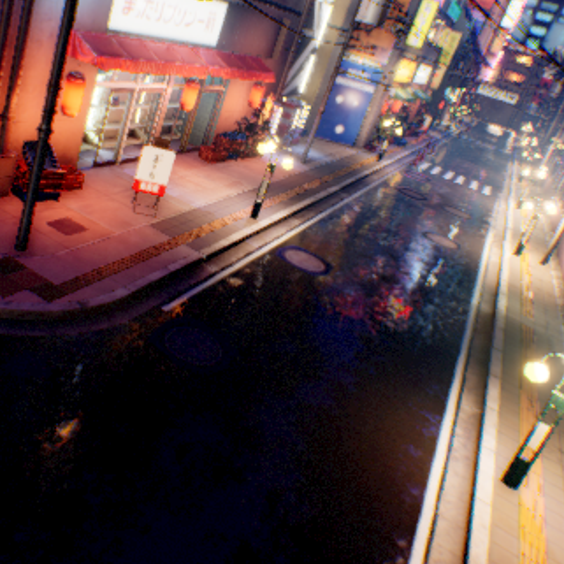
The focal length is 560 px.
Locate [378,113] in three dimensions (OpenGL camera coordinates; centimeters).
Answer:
(546, 984, -3220)

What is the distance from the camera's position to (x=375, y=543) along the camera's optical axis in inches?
304

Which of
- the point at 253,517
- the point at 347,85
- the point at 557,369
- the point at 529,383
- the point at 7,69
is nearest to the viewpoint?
the point at 253,517

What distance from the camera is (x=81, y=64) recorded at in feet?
40.5

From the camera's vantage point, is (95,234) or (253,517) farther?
(95,234)

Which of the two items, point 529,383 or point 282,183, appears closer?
point 529,383

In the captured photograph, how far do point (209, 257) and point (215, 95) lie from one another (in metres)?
9.52

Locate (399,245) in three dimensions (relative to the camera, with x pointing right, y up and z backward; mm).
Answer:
(3745, 1341, -19033)

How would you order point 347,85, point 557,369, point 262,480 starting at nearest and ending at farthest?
point 262,480
point 557,369
point 347,85

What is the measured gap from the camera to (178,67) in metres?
14.4

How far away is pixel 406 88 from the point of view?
37042mm

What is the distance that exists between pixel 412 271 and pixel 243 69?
852cm

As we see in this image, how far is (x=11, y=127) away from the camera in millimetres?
10891

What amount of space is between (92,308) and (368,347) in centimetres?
569

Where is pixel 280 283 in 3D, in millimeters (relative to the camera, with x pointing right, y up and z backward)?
(-99, 38, -13277)

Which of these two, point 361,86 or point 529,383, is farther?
point 361,86

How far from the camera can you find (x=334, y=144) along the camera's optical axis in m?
30.7

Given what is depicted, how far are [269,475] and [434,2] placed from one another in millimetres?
28336

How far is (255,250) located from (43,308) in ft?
21.7

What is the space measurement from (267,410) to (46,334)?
12.0 ft

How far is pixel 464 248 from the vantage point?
21.3 metres

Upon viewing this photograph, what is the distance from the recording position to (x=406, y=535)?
317 inches

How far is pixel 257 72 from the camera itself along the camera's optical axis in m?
19.1
